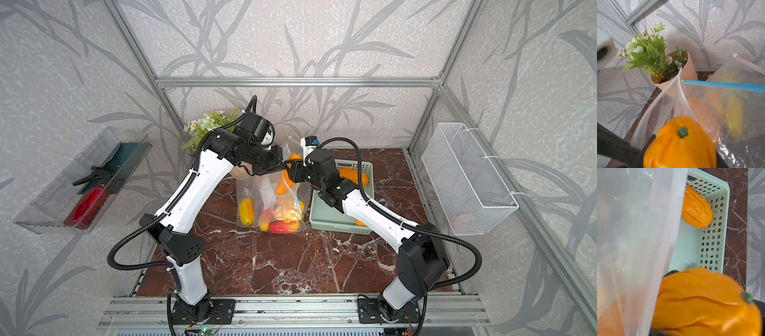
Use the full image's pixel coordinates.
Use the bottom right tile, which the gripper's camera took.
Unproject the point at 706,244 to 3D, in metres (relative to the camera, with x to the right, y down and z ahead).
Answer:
(0.059, -0.017, 0.505)

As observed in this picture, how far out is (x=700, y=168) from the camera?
554mm

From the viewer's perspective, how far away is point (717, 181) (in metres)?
0.474

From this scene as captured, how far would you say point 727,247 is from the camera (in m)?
0.632

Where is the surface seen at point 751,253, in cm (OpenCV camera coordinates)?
(25.1, 1.1, 77.4)

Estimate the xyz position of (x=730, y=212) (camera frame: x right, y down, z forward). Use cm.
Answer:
(14.6, -11.2, 64.5)

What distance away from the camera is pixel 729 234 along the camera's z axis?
0.640 m

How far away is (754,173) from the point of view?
772 mm

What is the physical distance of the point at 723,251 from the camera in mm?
476

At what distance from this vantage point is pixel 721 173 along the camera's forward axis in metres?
0.616

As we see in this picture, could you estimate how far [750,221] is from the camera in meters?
0.779

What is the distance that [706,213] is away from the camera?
1.578 ft
